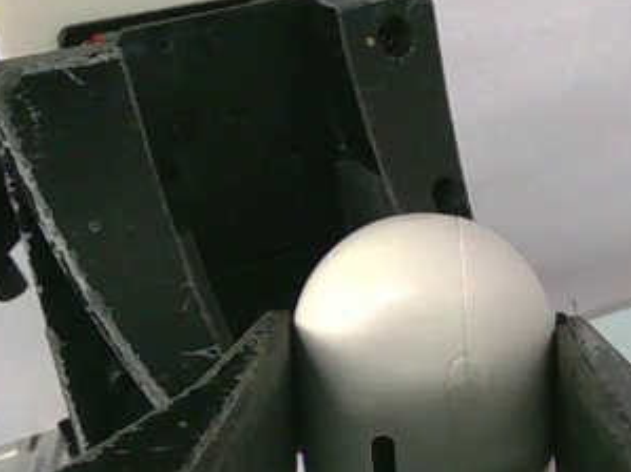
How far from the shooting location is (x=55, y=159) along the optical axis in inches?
5.94

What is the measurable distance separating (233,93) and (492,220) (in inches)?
23.33

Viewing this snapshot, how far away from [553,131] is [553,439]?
596 millimetres

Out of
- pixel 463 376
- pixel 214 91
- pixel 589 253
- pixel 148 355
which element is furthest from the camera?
pixel 589 253

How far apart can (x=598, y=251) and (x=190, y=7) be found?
2.116ft

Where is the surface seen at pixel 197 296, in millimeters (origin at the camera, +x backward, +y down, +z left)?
(-156, 10, 19)

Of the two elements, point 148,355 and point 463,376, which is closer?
point 463,376

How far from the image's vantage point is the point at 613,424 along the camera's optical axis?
96 millimetres

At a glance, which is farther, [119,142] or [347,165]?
[347,165]

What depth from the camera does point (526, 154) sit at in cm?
71.2

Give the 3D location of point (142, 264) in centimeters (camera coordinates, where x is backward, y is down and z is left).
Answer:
(-15.4, 0.5, 2.8)

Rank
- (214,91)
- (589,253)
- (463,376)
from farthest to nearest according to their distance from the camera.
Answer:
1. (589,253)
2. (214,91)
3. (463,376)

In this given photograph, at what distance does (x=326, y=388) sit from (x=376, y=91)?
63 mm

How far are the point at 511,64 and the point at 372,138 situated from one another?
53.1cm

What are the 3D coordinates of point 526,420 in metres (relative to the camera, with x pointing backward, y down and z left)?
(-0.129, 0.027, -0.031)

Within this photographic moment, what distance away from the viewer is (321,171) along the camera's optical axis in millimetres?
188

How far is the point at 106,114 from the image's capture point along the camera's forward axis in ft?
0.505

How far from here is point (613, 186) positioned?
72.7 cm

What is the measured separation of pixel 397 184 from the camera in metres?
0.171

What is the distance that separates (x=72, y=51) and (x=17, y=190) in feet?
0.081

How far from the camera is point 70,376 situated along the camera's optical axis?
174mm

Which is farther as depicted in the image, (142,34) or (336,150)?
(336,150)

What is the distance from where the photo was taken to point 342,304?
0.427ft
